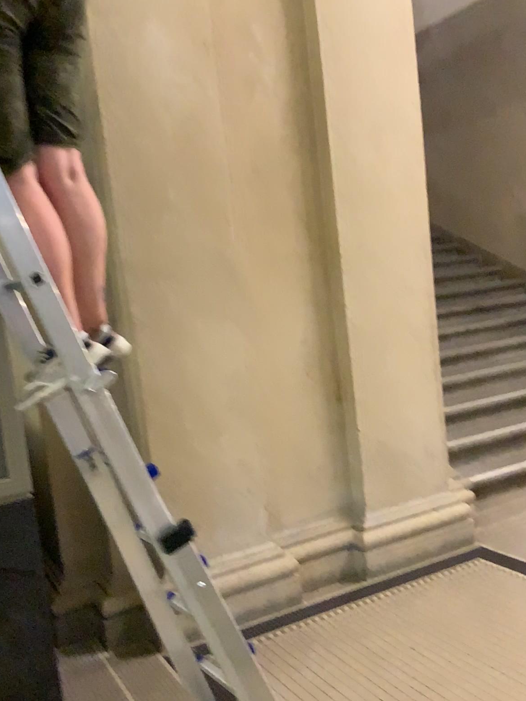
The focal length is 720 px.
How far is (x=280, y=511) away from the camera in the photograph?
11.5ft

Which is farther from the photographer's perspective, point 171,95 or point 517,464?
point 517,464

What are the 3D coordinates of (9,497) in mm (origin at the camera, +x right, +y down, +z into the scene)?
(-774, 450, 2184)

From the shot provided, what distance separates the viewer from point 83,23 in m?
1.97

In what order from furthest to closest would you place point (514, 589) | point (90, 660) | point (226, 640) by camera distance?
point (514, 589)
point (90, 660)
point (226, 640)

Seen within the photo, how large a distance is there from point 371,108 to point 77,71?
2110 millimetres

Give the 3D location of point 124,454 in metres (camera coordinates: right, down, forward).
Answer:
(-0.35, 0.26, 1.80)

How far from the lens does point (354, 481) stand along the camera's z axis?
3.70 m

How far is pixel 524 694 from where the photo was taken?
242 centimetres

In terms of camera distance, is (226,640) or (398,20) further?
(398,20)

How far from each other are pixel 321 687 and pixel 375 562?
1.06 metres

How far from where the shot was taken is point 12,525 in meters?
2.19

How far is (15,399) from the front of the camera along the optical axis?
208 cm

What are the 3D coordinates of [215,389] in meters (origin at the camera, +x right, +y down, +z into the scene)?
(-0.21, 0.18, 3.23)

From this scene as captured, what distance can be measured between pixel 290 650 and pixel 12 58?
7.66 ft

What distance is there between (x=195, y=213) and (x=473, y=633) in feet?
6.88

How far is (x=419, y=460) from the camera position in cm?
379

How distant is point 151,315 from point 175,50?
1125 millimetres

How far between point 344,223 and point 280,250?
13.4 inches

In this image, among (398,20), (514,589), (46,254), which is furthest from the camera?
(398,20)

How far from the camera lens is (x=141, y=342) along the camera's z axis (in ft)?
9.99

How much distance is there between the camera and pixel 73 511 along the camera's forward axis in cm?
326
